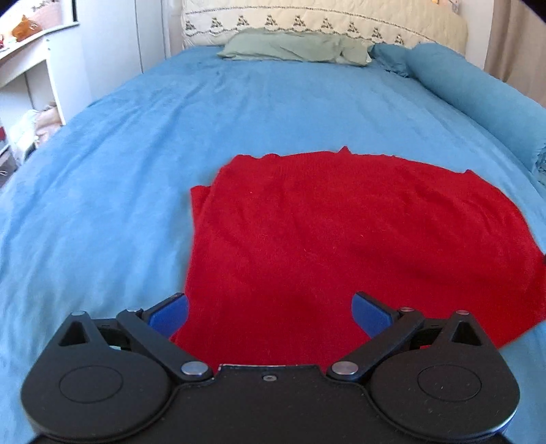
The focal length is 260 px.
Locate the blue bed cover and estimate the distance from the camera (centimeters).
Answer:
(119,170), 28.9 centimeters

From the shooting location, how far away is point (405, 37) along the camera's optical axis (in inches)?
39.15

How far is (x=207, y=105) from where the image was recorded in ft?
1.464

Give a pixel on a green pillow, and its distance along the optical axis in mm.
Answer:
(297, 44), 851 mm

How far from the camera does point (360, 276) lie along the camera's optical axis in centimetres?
19.3

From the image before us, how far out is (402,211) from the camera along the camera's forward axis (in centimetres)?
24.8

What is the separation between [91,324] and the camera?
71 mm

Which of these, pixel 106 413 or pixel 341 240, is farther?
pixel 341 240

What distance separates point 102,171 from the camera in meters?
0.287

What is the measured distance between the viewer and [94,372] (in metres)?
0.048

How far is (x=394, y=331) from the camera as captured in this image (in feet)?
0.250

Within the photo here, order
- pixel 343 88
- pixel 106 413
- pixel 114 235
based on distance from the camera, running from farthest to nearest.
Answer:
pixel 343 88 > pixel 114 235 > pixel 106 413

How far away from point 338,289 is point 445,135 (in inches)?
19.75

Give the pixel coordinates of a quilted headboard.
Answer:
[324, 23]

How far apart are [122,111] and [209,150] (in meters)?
0.310

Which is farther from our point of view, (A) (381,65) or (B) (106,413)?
(A) (381,65)

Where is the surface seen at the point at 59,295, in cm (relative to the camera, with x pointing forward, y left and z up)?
(16.0, 18.6, -5.5)

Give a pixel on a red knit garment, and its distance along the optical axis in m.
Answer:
(359, 238), 0.220 m

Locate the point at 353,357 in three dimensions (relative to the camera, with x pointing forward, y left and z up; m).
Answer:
(0.064, -0.024, -0.036)

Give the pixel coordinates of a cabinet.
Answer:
[33,79]

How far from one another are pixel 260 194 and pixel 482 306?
25.0 centimetres

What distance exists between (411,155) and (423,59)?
0.822 meters
